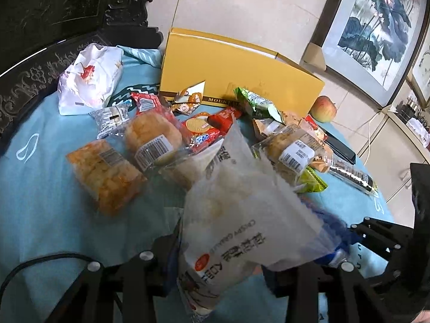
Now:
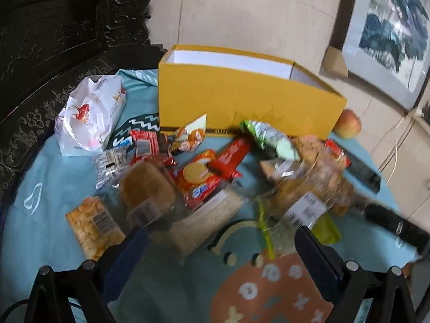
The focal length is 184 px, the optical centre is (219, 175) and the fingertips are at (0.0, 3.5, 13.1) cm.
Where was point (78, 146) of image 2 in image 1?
[80, 102]
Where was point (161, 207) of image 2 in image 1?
[173, 143]
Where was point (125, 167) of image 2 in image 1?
[129, 119]
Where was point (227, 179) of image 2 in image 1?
[225, 132]
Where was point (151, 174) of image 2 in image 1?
[160, 119]
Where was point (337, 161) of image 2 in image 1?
[316, 133]
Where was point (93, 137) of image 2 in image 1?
[95, 96]
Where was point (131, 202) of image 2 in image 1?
[141, 140]
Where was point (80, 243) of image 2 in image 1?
[84, 177]
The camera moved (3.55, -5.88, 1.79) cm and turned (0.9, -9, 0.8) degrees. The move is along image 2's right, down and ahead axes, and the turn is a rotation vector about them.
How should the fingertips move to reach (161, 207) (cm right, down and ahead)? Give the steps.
In image 1: (173, 143)
Lens distortion: small
Corrected for the turn = (173, 143) rotated by (-0.9, 9, -0.8) degrees = (202, 147)
Parallax in y = 147 - 207 = -60 px
Pixels from centre = 147 - 175 = -28 px
Depth = (focal length × move down - pixels from centre × move ahead) / parallax = (184 × (-5.88) - (-28) × 1.79) / (-60) = (-1081.92 - (-50.12)) / (-60) = -1031.8 / (-60) = 17.2 cm
Right of the camera ≈ -5.7 cm
Down from the camera ≈ 3.2 cm
From the fingertips = (right, down, depth) - fingertips = (-5.7, 3.2, 17.2) - (0.0, 3.5, 13.1) = (-5.7, -0.3, 4.1) cm
If I closed now, would that point be between the fingertips? no
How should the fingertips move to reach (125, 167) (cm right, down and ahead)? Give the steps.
In image 1: (129, 119)
Lens distortion: too large to triangulate
Depth ≈ 21.6 cm
Right of the camera ≈ -12.1 cm
Down from the camera ≈ -0.9 cm
From the fingertips = (right, down, depth) - fingertips = (-12.1, -0.9, 21.6) - (0.0, 3.5, 13.1) = (-12.1, -4.4, 8.5) cm
If I closed now, would that point be between the fingertips? no
